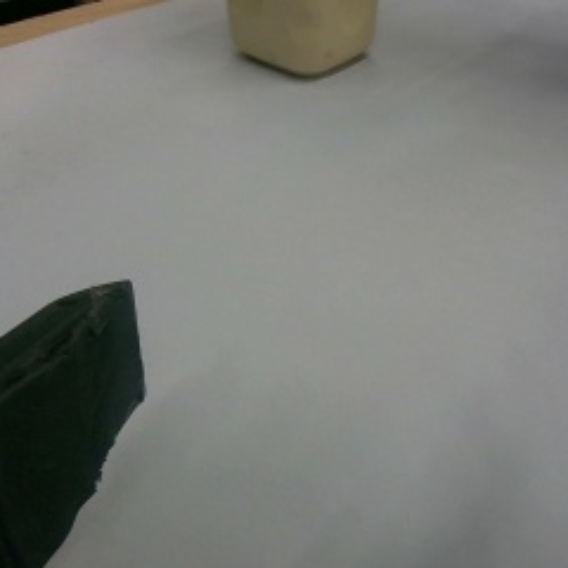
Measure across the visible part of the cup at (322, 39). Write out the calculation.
Real span ≈ 9.5 cm
Endpoints: (233, 39), (372, 39)
Span in pixels = 372 - 233 = 139 px
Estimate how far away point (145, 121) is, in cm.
29.2
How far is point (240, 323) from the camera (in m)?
0.193
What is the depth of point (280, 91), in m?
0.328
